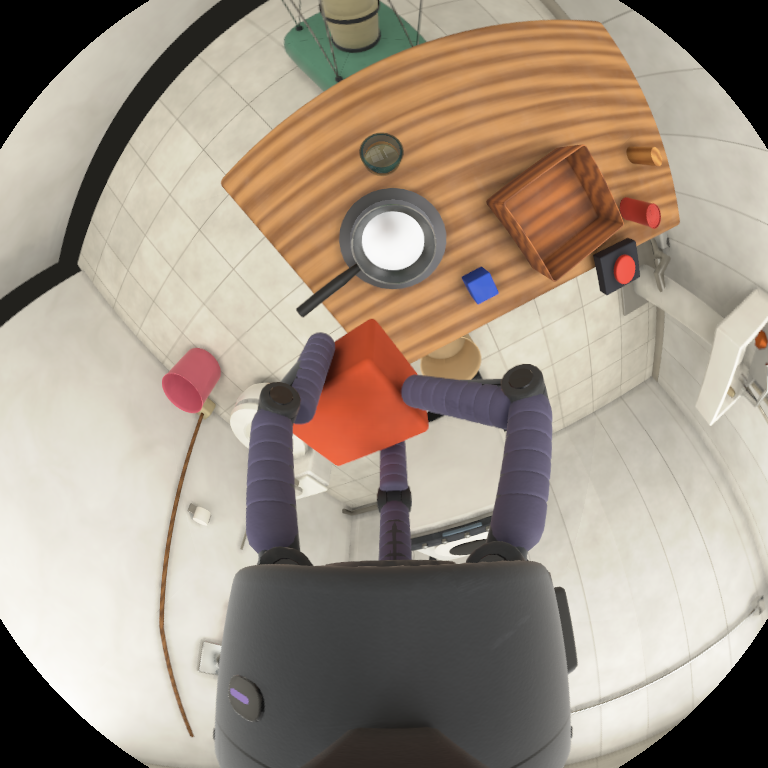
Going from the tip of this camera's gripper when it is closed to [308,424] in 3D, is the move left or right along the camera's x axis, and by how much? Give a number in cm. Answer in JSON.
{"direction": "left", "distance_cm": 3.8}

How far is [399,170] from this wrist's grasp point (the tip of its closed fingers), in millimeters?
449

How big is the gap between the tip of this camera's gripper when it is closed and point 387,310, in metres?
0.450

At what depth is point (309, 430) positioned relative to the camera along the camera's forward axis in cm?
12.7

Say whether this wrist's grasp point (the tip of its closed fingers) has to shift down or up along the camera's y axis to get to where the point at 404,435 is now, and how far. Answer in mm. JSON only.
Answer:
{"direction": "down", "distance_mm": 25}

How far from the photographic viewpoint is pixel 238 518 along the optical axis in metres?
1.534

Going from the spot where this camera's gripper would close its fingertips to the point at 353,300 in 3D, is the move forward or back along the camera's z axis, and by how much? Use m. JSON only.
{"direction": "forward", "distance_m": 0.409}

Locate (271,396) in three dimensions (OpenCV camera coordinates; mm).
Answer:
(-35, 4, 80)

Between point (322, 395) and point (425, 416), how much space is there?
0.164 feet

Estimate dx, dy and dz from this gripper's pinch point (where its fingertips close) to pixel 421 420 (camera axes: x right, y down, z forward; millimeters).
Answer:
(15, 17, -7)

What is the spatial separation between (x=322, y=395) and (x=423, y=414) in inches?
1.90

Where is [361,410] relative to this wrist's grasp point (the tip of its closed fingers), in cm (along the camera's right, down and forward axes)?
(-1.2, 1.2, -1.2)

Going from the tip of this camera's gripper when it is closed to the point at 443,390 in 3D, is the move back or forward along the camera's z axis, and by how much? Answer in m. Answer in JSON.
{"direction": "back", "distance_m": 0.036}

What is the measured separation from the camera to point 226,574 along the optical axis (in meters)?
1.216

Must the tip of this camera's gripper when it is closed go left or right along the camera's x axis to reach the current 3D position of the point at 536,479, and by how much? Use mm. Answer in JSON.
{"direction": "right", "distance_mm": 34}

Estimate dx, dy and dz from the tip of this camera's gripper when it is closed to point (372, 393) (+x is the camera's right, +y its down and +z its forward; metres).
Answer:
(-0.007, 0.004, -0.019)

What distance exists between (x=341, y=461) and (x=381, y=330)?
0.073 m

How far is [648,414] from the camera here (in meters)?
1.400

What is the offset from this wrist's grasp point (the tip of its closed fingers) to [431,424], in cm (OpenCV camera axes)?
(26.2, 22.6, 135.2)

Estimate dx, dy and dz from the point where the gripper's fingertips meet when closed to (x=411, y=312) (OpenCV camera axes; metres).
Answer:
(0.056, -0.150, 0.425)
